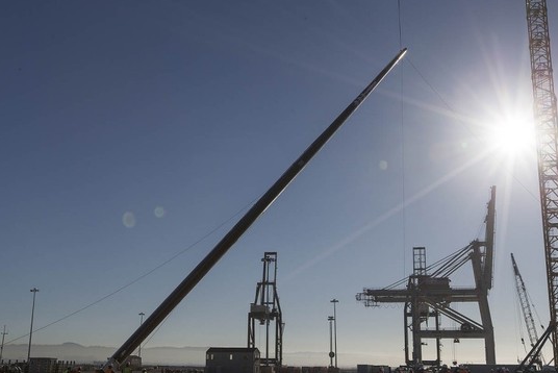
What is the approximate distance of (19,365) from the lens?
56.2 metres

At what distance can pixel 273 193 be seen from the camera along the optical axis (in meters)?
26.0

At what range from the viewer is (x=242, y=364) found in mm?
72627

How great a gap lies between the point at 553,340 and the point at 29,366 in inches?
2211

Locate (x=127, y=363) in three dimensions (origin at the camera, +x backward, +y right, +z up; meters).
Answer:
(-28.91, -7.64, -8.90)

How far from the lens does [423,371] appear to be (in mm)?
41610

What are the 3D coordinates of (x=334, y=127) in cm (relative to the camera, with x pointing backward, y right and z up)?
(-2849, 275, 291)

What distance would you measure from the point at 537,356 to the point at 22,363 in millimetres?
60030

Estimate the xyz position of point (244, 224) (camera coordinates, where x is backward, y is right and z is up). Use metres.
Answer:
(-24.67, -1.50, -1.63)

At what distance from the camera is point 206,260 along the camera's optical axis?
23.4 meters

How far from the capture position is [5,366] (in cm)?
5420

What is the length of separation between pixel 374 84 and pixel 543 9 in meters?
50.3

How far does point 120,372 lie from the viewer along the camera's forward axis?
81.3 feet

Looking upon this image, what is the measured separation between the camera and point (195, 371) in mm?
77994

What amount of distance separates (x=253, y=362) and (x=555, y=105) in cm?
4795

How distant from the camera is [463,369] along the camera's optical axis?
2741cm
